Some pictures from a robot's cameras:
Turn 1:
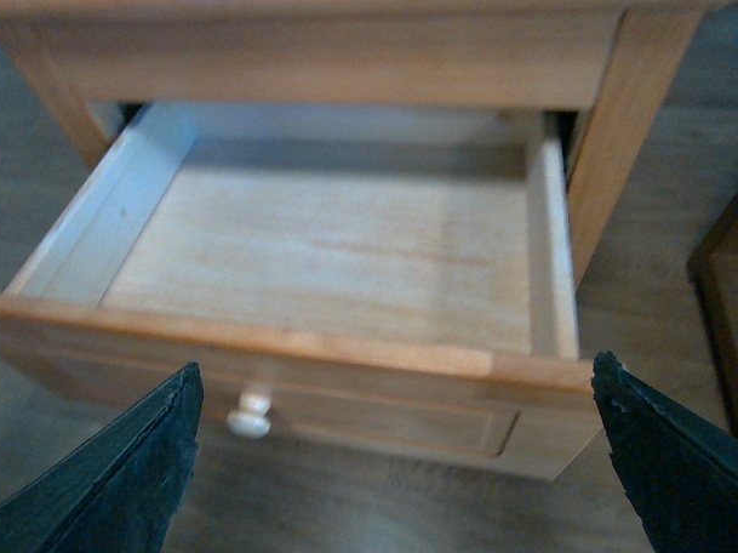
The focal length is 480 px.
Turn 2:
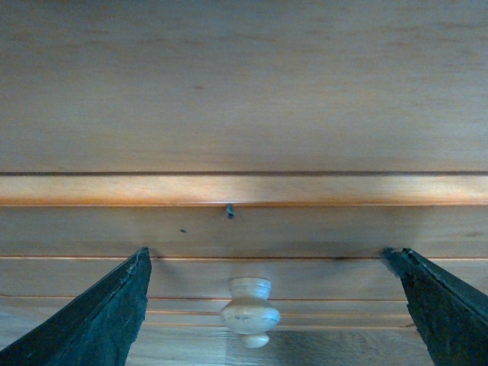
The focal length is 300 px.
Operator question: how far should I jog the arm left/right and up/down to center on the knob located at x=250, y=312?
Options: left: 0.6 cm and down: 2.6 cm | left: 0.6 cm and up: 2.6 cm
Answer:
left: 0.6 cm and down: 2.6 cm
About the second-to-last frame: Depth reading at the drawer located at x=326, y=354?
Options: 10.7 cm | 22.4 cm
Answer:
22.4 cm
